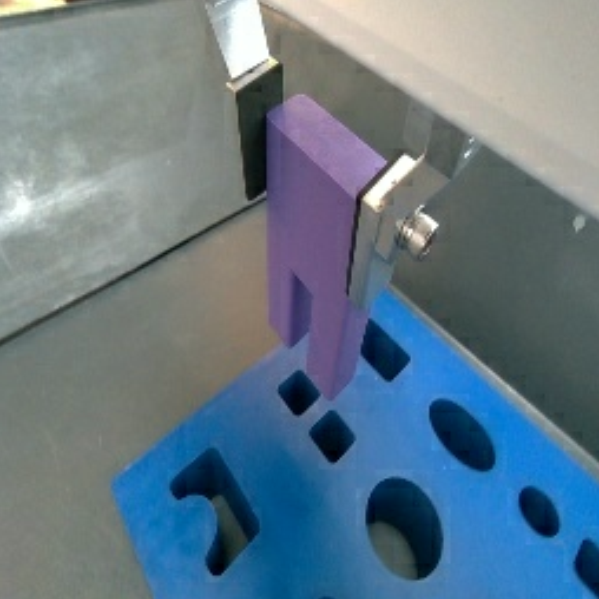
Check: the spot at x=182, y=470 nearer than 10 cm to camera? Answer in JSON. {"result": false}
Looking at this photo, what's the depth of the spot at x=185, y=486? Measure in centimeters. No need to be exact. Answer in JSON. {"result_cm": 22}
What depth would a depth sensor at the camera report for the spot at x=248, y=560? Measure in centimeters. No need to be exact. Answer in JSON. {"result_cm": 19}
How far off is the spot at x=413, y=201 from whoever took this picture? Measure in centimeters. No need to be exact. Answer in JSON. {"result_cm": 11}
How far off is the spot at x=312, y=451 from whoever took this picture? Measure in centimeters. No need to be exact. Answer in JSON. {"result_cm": 23}
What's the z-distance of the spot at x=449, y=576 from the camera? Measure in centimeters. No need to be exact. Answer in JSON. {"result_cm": 19}
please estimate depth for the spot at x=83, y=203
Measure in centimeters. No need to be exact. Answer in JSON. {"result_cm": 36}
